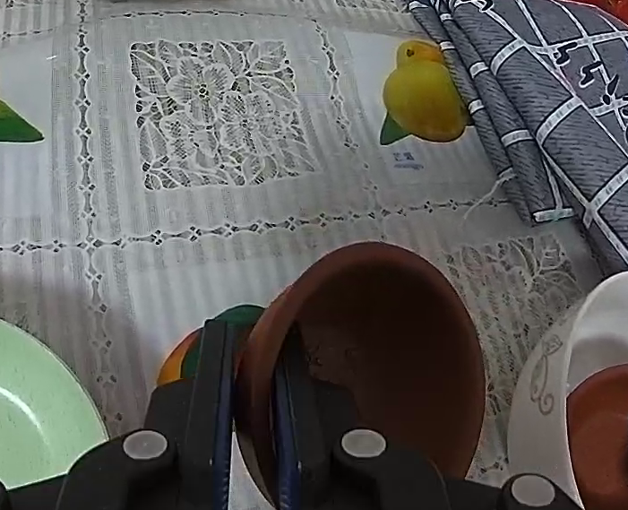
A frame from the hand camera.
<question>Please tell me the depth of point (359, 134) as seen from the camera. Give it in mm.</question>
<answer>268mm</answer>
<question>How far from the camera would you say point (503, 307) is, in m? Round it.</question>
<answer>0.25m</answer>
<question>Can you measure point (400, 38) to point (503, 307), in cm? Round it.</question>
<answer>16cm</answer>
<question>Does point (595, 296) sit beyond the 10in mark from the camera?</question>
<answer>nope</answer>
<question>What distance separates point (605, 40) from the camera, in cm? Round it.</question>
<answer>30cm</answer>
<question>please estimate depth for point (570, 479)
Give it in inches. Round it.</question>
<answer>6in</answer>
